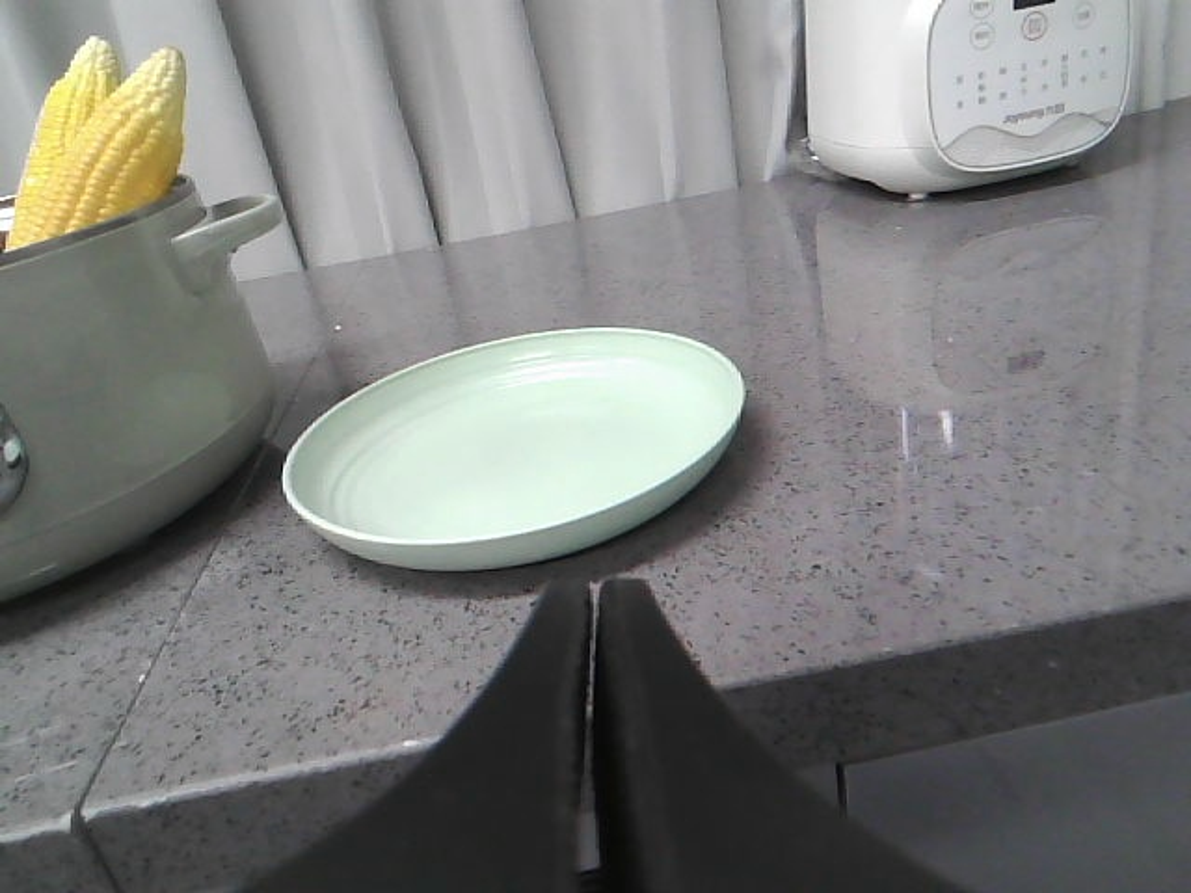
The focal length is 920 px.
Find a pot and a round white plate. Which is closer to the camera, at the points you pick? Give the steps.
Pot: pixel (134, 367), depth: about 37.3 cm
Round white plate: pixel (514, 451), depth: about 42.2 cm
Comparison: 37.3 < 42.2
Answer: pot
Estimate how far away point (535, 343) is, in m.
0.49
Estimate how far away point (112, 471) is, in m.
0.37
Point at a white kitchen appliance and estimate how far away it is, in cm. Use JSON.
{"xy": [933, 93], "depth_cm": 63.8}
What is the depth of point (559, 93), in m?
0.83
